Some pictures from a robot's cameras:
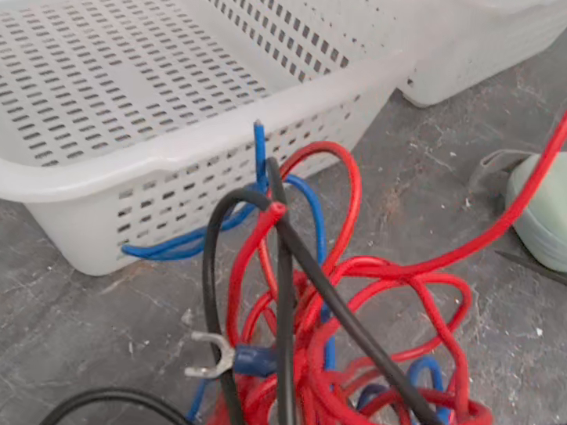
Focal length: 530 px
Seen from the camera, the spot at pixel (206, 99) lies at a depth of 38.1 cm.
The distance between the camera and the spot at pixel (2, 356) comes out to 24.5 cm.
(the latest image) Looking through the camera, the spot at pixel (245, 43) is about 42.3 cm away.
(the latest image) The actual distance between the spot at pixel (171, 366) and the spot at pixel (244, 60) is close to 24.9 cm.
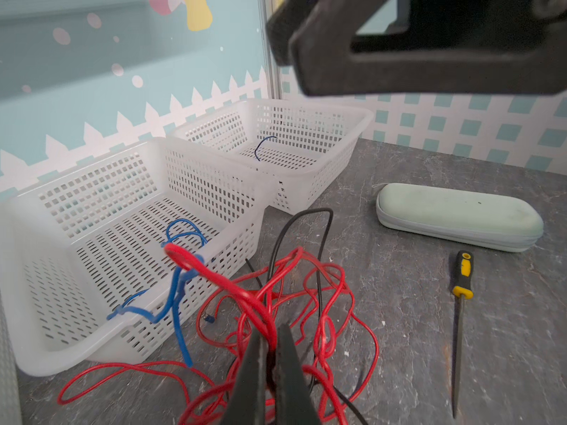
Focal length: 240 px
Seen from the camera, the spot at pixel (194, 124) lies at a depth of 50.9 cm.
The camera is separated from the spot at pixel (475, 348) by 24.4 cm.
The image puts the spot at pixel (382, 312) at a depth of 27.6 cm.
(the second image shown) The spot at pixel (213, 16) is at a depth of 53.3 cm.
